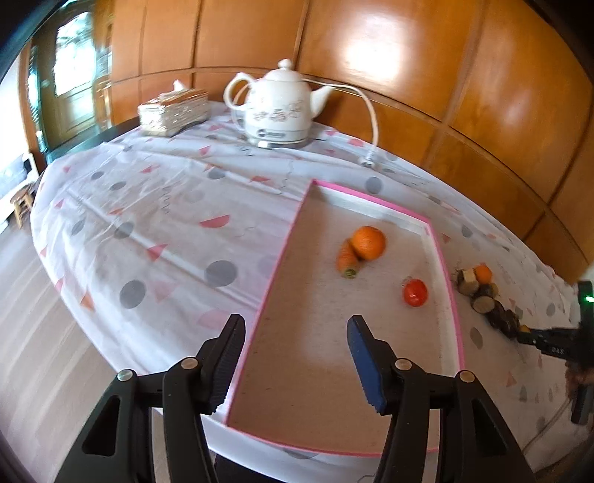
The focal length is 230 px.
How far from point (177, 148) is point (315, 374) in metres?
0.479

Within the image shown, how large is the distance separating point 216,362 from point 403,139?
57.4cm

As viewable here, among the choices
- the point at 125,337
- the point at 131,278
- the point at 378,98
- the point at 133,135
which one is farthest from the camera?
the point at 133,135

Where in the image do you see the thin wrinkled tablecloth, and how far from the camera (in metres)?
[149,208], 0.262 metres

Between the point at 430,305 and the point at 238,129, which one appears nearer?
the point at 430,305

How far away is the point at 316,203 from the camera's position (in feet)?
1.019

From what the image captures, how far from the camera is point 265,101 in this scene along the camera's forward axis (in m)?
0.367

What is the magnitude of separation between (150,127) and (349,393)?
2.167 feet

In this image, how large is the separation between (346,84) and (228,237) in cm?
47.1

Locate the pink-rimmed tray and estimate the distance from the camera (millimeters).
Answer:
(444,275), 229 millimeters

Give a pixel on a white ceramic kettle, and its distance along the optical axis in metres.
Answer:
[280,106], 0.371 metres

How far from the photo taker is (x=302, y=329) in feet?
0.616

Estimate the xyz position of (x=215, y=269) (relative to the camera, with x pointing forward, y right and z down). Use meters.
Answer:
(0.215, -0.078, 0.010)

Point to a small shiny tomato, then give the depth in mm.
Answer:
(415, 292), 211 mm

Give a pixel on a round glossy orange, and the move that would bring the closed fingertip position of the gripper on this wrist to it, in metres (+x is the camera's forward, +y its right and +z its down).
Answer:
(368, 242), offset (0.103, 0.077, -0.052)

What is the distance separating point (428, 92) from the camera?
1.120ft

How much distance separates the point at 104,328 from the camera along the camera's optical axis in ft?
0.545

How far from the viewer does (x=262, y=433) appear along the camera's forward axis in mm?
125

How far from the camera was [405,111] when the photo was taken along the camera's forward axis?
405mm

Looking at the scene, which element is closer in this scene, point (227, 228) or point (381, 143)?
point (227, 228)

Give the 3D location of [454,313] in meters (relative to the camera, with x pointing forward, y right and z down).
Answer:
(0.193, 0.167, 0.057)

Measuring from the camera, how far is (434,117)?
1.230 feet
